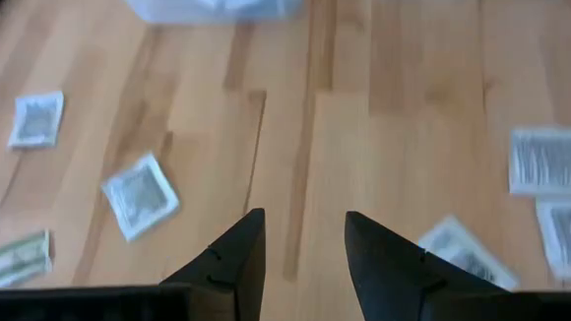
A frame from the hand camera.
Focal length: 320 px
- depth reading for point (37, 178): 28 centimetres.
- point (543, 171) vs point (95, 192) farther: Point (95, 192).
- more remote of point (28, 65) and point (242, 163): Point (28, 65).
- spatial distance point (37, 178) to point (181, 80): 16 centimetres.
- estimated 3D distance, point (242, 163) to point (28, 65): 28 centimetres.
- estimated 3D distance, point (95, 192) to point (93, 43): 17 centimetres.
